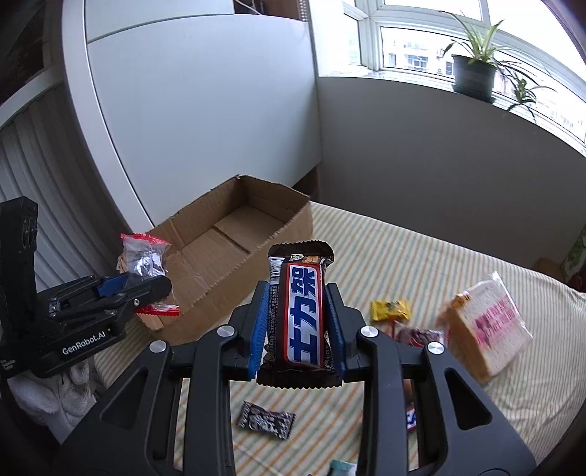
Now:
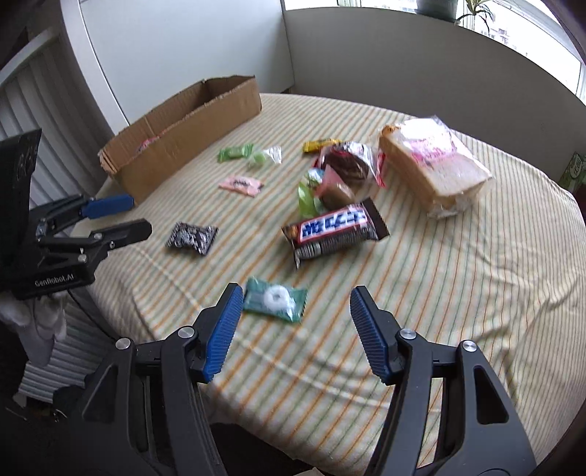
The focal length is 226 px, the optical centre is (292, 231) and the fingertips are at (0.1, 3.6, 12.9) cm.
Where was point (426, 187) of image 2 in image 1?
[481, 367]
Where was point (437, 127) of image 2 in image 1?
[498, 294]
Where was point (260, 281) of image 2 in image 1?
[344, 462]
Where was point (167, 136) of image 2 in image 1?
[215, 290]
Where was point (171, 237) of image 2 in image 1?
[241, 416]
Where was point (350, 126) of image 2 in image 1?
[413, 274]
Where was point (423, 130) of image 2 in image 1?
[487, 300]
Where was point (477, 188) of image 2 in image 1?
[517, 353]
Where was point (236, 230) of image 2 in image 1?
[314, 417]
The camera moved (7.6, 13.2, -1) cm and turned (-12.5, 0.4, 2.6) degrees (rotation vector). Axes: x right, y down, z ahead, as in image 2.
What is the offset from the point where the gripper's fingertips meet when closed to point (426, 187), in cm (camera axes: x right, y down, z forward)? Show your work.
In image 1: (481, 367)
Lens distortion: too large to triangulate
Depth ≈ 16.7 cm
Right of the camera ≈ 11.4 cm
Down from the camera ≈ -3.7 cm
From the fingertips = (right, down, depth) - fingertips = (11.4, -3.7, 16.7) - (0.1, 3.6, 12.9) = (11.3, -7.3, 3.8) cm
Would the fingertips close on that exact spot? no
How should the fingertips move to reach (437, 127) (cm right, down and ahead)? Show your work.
In image 1: (498, 294)
Lens distortion: too large to triangulate
Depth ≈ 18.8 cm
Right of the camera ≈ 15.5 cm
Down from the camera ≈ -11.1 cm
From the fingertips = (right, down, depth) - fingertips = (15.5, -11.1, 18.8) - (0.1, 3.6, 12.9) = (15.4, -14.7, 5.9) cm
Would the fingertips close on that exact spot? no
